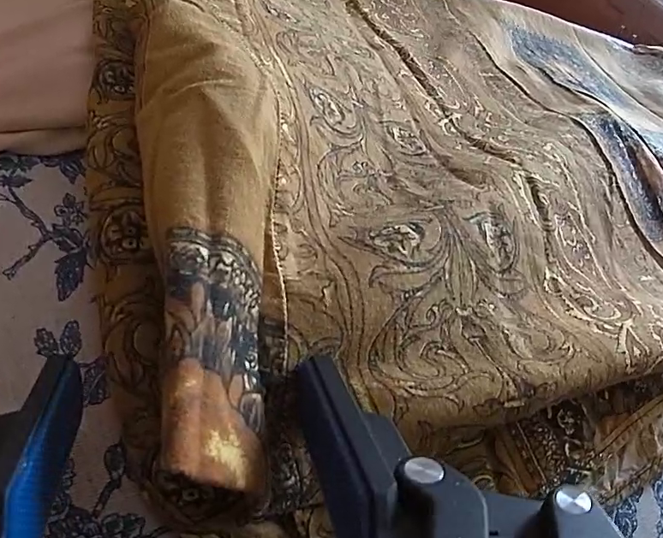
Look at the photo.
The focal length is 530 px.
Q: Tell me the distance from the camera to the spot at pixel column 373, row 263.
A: Close to 15.5 cm.
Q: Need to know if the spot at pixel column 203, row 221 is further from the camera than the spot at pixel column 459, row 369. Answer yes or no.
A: no
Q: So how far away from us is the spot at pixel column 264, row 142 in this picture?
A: 14.5 cm or so.
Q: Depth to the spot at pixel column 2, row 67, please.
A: It's 17.1 cm away.
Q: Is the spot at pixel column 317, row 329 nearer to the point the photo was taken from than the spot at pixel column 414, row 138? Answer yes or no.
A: yes
